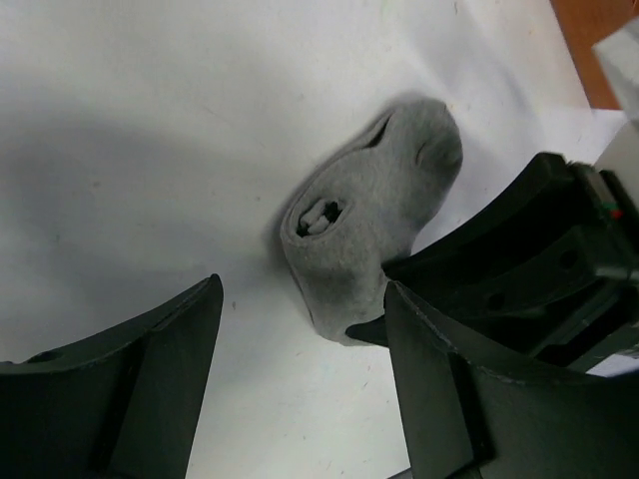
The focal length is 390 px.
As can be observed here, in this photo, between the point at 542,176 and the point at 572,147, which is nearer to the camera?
the point at 542,176

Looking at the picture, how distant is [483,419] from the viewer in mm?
61

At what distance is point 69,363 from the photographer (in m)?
0.068

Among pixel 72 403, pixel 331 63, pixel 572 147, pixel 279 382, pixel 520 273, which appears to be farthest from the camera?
pixel 572 147

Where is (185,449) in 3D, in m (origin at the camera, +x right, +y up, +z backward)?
(-0.039, -0.060, -0.112)

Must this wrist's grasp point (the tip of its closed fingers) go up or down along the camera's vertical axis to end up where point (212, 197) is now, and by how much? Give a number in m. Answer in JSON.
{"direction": "up", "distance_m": 0.036}

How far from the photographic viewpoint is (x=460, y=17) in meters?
0.230

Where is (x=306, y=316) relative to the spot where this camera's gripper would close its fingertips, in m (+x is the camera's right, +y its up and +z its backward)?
(-0.001, -0.024, -0.071)

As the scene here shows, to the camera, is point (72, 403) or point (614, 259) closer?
point (72, 403)

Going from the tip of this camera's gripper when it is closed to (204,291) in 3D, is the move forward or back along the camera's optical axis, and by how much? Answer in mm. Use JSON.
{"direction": "back", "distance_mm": 22}

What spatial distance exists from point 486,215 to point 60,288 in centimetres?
17.7

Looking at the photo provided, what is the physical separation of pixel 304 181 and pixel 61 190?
0.328 ft

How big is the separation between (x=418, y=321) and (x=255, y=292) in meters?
0.105

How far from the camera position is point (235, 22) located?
5.58 inches

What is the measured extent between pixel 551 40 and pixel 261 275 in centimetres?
31.5

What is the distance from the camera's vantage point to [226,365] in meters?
0.192

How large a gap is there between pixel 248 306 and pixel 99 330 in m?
0.065

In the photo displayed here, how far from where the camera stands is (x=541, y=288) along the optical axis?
14.3cm

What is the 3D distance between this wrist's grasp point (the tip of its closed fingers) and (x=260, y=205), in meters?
0.047

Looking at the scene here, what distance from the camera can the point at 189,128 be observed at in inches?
5.63

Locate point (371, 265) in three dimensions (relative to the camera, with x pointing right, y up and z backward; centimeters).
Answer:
(2.6, -1.1, -18.6)

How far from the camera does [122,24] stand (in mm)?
119

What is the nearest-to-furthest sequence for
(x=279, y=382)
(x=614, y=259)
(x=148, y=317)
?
(x=148, y=317) → (x=614, y=259) → (x=279, y=382)

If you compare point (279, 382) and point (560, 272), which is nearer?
point (560, 272)

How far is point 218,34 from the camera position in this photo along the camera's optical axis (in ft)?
0.457

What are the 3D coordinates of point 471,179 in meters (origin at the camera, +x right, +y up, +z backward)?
(0.119, 0.049, -0.300)

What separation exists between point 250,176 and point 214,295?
0.055m
